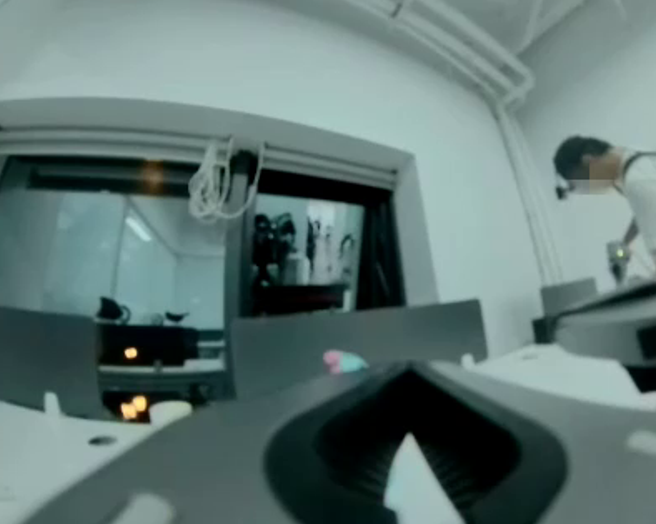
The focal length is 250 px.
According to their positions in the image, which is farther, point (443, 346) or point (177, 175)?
point (177, 175)

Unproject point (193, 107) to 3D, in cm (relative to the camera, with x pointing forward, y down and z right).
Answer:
(87.1, -57.1, -55.1)

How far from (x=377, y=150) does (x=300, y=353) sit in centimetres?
98.2

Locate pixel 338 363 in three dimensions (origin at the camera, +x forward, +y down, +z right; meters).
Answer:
(0.299, 0.123, 0.009)

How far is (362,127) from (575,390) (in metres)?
1.268

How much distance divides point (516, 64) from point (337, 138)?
1.808 meters

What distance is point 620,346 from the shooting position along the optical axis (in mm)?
62

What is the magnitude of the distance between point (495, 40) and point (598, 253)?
72.34 inches

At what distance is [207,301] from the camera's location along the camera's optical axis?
1131 mm

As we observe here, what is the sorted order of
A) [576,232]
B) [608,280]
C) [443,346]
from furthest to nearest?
[576,232] → [608,280] → [443,346]

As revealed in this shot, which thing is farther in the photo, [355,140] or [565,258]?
[565,258]

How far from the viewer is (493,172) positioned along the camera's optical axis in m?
1.423

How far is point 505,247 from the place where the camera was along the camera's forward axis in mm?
1250

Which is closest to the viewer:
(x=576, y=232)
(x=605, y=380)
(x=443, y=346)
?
(x=605, y=380)

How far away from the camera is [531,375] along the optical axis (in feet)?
1.662

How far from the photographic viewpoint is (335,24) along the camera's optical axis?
4.315 feet

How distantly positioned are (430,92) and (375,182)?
89.5 centimetres

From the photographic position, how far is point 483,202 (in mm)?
1279

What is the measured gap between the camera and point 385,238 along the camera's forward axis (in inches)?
53.01

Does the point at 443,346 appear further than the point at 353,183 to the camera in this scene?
No

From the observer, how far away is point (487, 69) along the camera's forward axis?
1.414 m

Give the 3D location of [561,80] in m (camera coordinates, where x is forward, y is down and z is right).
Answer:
(1.174, -1.573, 1.866)

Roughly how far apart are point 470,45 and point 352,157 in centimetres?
174.9
